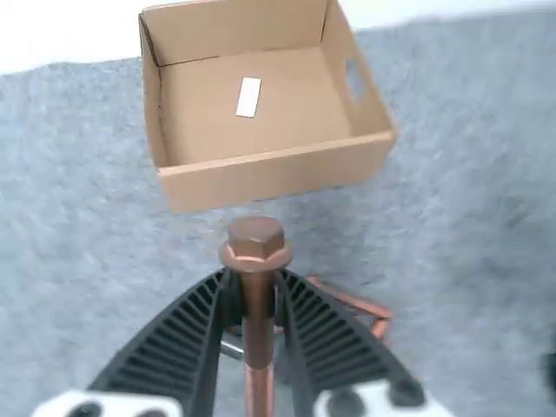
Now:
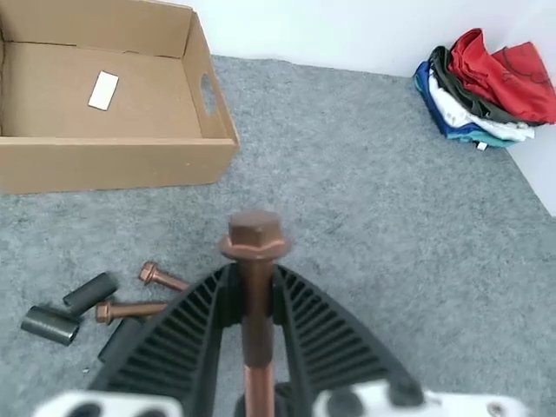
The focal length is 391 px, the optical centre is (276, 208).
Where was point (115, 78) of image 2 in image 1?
[257, 81]
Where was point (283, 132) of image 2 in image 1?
[443, 105]
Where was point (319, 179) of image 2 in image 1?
[493, 158]
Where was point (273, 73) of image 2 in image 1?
[421, 36]
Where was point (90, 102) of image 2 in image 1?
[238, 112]
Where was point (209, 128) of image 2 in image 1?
[359, 120]
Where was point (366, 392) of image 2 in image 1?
on the gripper
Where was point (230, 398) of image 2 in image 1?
out of view
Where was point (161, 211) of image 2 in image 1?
[315, 217]
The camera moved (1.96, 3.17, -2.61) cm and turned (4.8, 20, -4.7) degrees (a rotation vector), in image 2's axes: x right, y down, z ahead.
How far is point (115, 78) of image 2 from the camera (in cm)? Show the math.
Same point in image 1: (257, 81)
Lens distortion: small
Corrected for the turn = (257, 81) rotated by (-4.8, -20, 4.7) degrees = (124, 101)
Parallax in y = 101 - 78 = 23 px
Pixels from centre = 101 - 208 = -107 px
Depth = (focal length · move down - pixels from centre · move ahead) / parallax = (391 · 3.17 - (-107) · (-2.61)) / 23 = (1239.47 - 279.27) / 23 = 960.2 / 23 = 41.7 cm
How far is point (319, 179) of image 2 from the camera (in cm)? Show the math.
Same point in image 1: (493, 158)
Lens distortion: small
Corrected for the turn = (493, 158) rotated by (-4.8, -20, 4.7) degrees = (339, 206)
Parallax in y = 206 - 179 = 27 px
Pixels from centre = 206 - 208 = -2 px
Depth = (focal length · move down - pixels from centre · move ahead) / parallax = (391 · 3.17 - (-2) · (-2.61)) / 27 = (1239.47 - 5.22) / 27 = 1234.25 / 27 = 45.7 cm
